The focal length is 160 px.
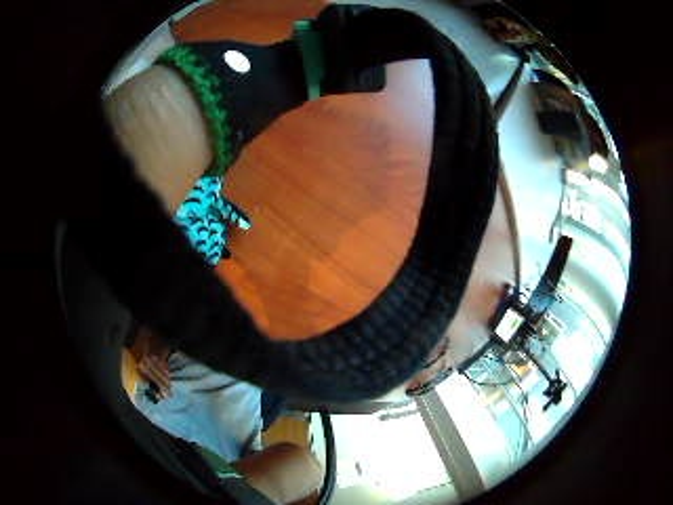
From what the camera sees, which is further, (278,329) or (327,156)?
(278,329)

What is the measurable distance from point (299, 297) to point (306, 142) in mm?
186

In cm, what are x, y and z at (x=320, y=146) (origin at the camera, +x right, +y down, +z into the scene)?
(-2.1, -9.9, 14.6)

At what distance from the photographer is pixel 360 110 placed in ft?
0.44

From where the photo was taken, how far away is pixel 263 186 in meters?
0.15

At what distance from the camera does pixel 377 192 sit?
17.1 cm

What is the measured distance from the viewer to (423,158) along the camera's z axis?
163 millimetres

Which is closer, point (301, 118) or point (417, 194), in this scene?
point (301, 118)

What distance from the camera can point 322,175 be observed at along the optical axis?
0.16 m

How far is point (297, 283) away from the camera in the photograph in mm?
193

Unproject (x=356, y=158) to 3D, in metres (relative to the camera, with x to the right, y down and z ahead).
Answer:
(0.016, -0.090, 0.156)

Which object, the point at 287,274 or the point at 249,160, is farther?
the point at 287,274

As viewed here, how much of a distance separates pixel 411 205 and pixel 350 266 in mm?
107

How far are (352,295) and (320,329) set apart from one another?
0.08 m

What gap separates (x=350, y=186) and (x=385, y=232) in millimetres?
70

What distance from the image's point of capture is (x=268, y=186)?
14.9cm

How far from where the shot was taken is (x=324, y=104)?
0.412ft

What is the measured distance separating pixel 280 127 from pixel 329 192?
0.277 feet

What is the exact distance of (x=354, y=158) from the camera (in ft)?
0.51

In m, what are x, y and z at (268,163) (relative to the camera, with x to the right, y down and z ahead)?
(-0.074, -0.081, 0.141)

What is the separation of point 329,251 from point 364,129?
0.14m
